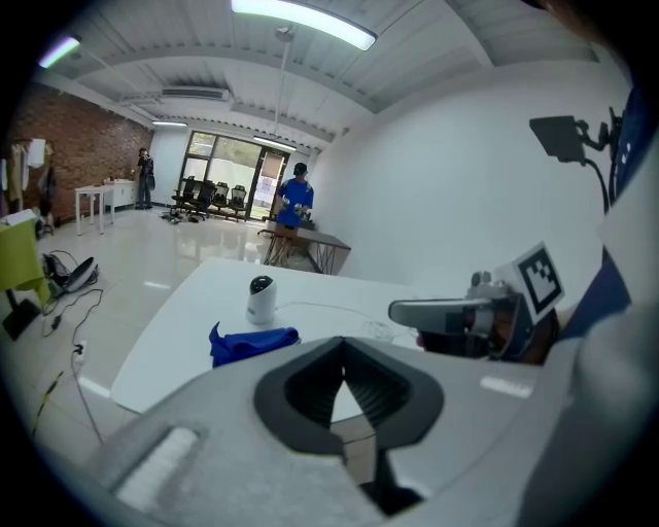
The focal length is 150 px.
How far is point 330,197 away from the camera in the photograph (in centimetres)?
267.8

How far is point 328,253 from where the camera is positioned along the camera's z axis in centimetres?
228.5

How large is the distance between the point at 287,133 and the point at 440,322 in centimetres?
503.5

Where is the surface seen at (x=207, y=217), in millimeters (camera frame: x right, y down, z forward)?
(-3608, -1243, 3552)

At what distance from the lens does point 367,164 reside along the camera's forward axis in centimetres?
179.0

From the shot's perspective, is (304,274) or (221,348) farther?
(304,274)

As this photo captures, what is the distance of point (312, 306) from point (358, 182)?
186.6 cm

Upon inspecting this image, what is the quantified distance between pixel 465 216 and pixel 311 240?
138.2 cm

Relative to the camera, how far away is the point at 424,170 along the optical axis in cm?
103.5

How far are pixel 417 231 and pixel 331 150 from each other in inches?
130.13

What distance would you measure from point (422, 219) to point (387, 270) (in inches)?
19.20

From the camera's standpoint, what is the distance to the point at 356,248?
1714 millimetres

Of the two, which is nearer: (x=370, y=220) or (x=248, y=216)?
(x=370, y=220)

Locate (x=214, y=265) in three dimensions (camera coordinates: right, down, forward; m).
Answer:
(-0.468, 0.013, 0.511)

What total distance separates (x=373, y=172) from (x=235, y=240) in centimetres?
287.7

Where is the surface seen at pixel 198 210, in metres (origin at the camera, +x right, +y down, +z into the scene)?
(-3.773, -1.411, 3.322)

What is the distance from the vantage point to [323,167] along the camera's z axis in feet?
11.22

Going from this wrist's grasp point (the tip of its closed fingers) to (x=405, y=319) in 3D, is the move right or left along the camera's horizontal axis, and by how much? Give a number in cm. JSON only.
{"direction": "right", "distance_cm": 5.6}

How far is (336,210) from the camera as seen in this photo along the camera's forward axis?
234.3 cm

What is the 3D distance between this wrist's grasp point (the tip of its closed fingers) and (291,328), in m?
0.21

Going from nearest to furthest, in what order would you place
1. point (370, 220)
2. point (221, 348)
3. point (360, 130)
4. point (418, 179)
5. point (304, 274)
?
point (221, 348) < point (304, 274) < point (418, 179) < point (370, 220) < point (360, 130)

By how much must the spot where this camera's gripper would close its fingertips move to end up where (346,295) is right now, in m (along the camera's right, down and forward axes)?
(0.036, 0.088, 0.521)

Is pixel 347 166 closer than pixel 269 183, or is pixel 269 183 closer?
pixel 347 166

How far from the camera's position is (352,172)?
6.862 feet

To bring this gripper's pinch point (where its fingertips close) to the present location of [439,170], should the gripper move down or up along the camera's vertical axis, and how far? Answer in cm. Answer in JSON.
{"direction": "up", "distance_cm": 72.6}

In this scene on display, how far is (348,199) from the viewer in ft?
6.78

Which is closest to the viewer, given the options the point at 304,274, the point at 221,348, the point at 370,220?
the point at 221,348
